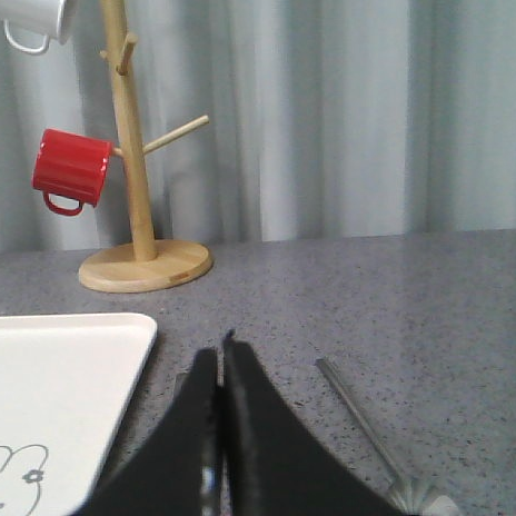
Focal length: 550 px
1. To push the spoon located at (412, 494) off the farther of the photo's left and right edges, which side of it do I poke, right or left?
right
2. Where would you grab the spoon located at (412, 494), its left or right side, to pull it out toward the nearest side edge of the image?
right
